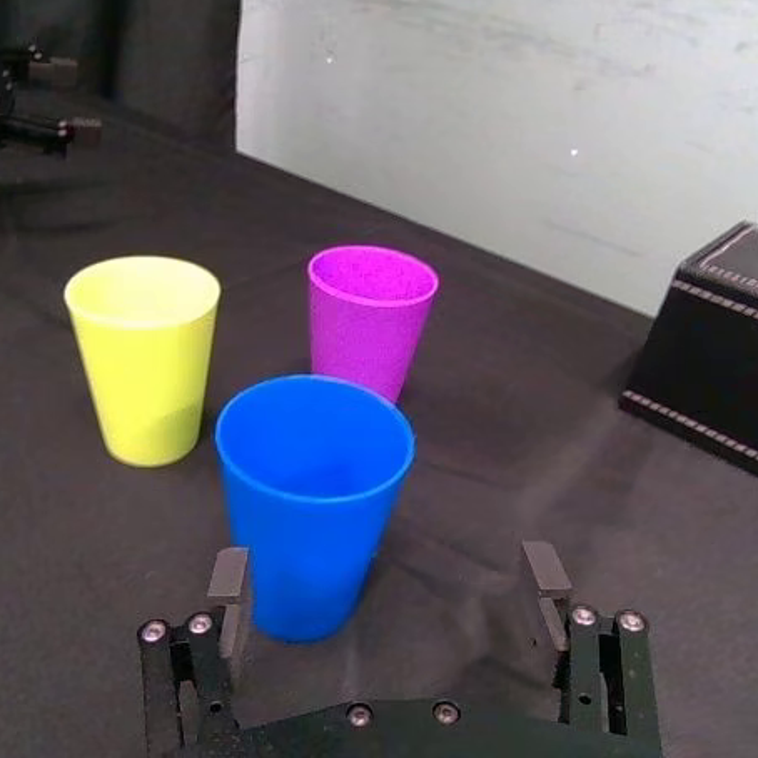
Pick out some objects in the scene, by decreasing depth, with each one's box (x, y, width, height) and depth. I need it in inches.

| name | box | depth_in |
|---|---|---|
| purple cup | [307, 245, 132, 157] | 11.6 |
| blue cup | [215, 376, 199, 265] | 10.1 |
| yellow cup | [63, 255, 157, 212] | 10.0 |

